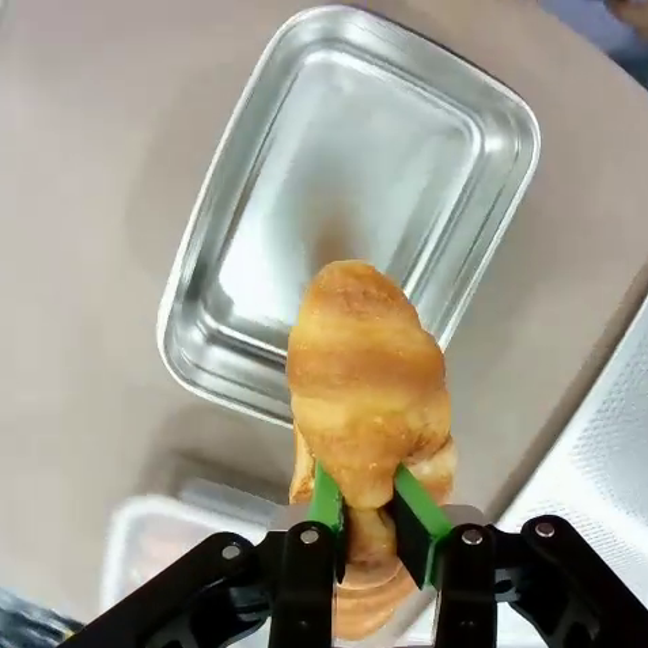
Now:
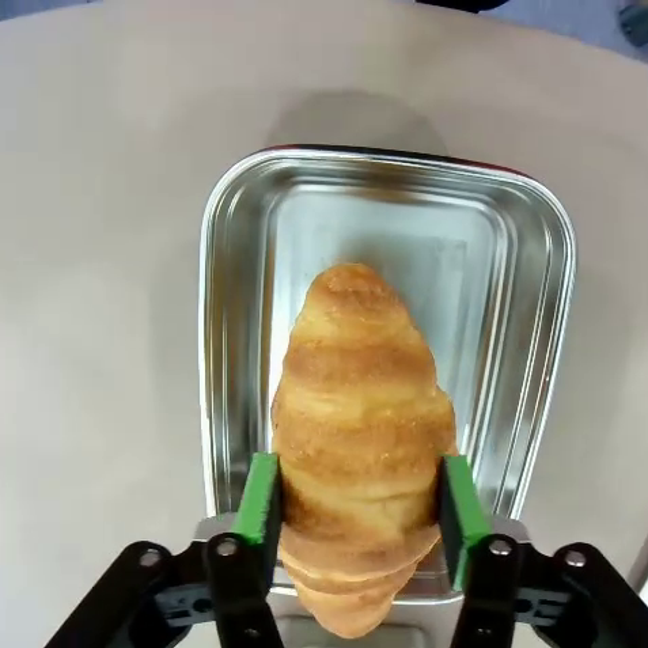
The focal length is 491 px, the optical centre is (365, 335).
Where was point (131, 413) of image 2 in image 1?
[97, 213]
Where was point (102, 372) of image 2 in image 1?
[85, 167]
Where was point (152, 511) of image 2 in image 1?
[79, 319]
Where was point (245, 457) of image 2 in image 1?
[200, 268]
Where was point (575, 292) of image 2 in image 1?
[513, 217]
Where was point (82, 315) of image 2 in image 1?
[87, 110]
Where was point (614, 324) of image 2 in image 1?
[537, 255]
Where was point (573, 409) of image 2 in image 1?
[485, 317]
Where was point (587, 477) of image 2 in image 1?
[481, 385]
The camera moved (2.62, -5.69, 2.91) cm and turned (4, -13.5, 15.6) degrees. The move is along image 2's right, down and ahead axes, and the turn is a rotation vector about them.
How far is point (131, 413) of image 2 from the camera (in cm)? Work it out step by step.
Same point in image 1: (97, 213)
Lens distortion: too large to triangulate
Depth ≈ 23.8 cm
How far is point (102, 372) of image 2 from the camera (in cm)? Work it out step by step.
Same point in image 1: (85, 167)
Lens distortion: too large to triangulate
Depth ≈ 23.1 cm
